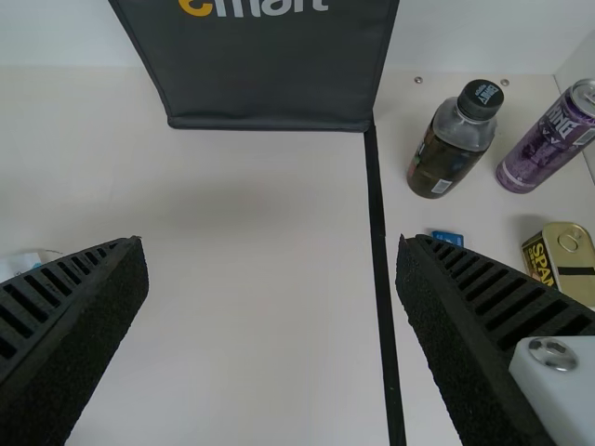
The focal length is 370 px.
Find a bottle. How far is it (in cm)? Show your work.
Position in the image: (461, 129)
Endpoints: (429, 125), (484, 152)
Apparent span = sqrt((484 - 429)^2 + (152 - 125)^2) = 61 px
Physical span: about 6.6 cm
Depth = focal length * physical span / apparent span = 370 * 6.6 / 61 = 40.0 cm
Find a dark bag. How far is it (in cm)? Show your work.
Position in the image: (232, 64)
Endpoints: (145, 65), (382, 65)
Apparent span = 382 - 145 = 237 px
Physical span: about 29.0 cm
Depth = focal length * physical span / apparent span = 370 * 29.0 / 237 = 45.3 cm
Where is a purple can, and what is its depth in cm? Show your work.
Position in the image: (564, 130)
Endpoints: (537, 122), (574, 156)
Apparent span = sqrt((574 - 537)^2 + (156 - 122)^2) = 50 px
Physical span: about 5.7 cm
Depth = focal length * physical span / apparent span = 370 * 5.7 / 50 = 42.2 cm
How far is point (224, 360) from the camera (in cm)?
40.7
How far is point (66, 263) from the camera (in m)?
0.091
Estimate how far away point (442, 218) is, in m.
0.485
